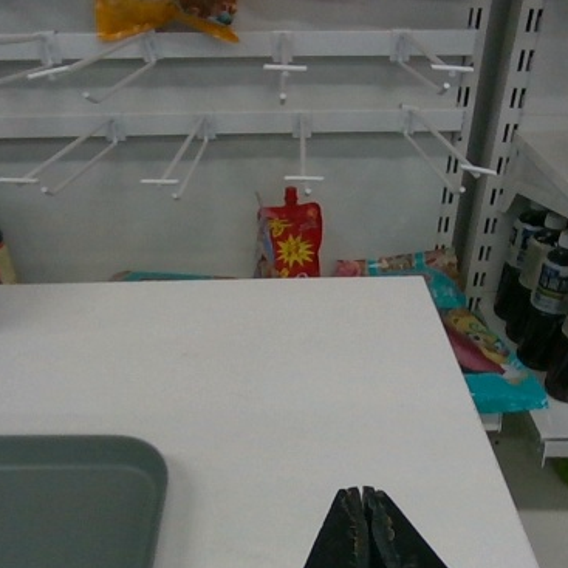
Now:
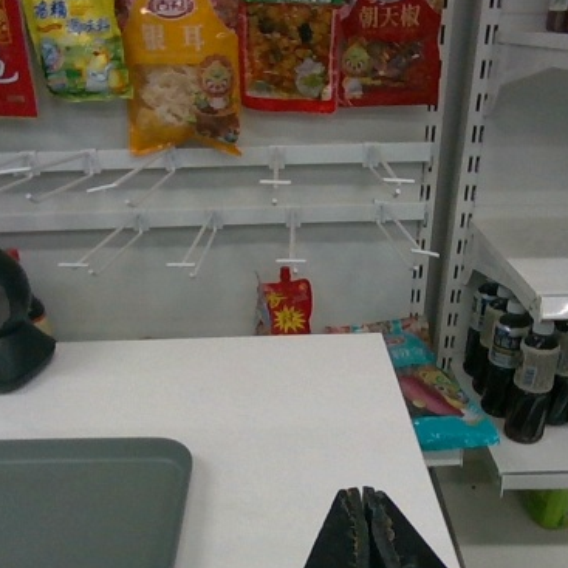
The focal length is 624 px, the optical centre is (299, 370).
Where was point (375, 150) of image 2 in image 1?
[406, 40]
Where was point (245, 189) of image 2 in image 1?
[242, 88]
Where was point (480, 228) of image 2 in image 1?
[530, 142]
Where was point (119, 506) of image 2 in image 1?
[60, 544]
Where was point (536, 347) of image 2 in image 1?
out of view
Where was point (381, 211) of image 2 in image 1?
[410, 118]
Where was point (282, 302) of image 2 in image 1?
[287, 230]
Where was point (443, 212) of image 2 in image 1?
[482, 123]
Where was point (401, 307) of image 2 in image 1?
[426, 237]
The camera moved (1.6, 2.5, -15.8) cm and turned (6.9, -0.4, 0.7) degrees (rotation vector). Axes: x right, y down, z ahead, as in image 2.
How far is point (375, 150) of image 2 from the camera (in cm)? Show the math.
Match in image 1: (406, 40)
Lens distortion: small
Without the rotation = (406, 40) rotated by (-6.9, 0.4, -0.7) degrees = (401, 129)
Shift in x = 401 − 375 = 26 px
Pixels from centre = 401 − 299 = 102 px
Depth = (focal length × move right − pixels from centre × move ahead) ÷ shift = (624 × 1.6 − 102 × (-15.8)) ÷ 26 = (998.4 − (-1611.6)) ÷ 26 = 2610 ÷ 26 = 100.4 cm
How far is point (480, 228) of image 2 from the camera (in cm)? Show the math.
Match in image 1: (530, 142)
Lens distortion: small
Without the rotation = (530, 142) rotated by (-6.9, 0.4, -0.7) degrees = (524, 221)
Shift in x = 524 − 480 = 44 px
Pixels from centre = 524 − 299 = 225 px
Depth = (focal length × move right − pixels from centre × move ahead) ÷ shift = (624 × 1.6 − 225 × (-15.8)) ÷ 44 = (998.4 − (-3555)) ÷ 44 = 4553.4 ÷ 44 = 103.5 cm
